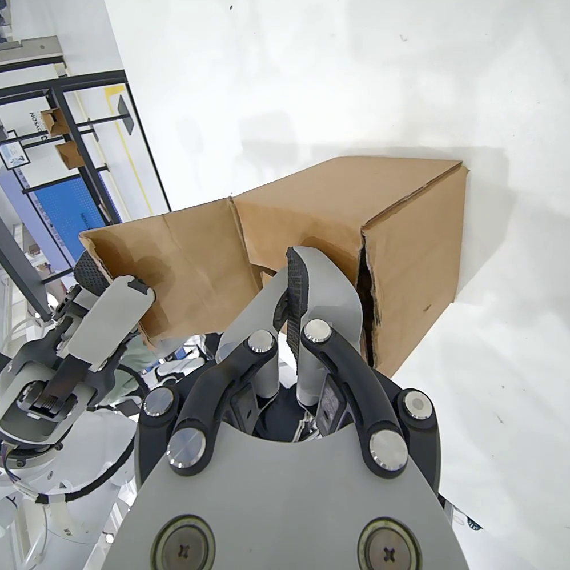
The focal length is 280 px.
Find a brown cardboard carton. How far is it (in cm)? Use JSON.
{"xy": [386, 219], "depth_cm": 9.4}
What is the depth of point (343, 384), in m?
0.072
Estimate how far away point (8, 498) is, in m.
0.183
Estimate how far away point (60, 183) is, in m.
3.565
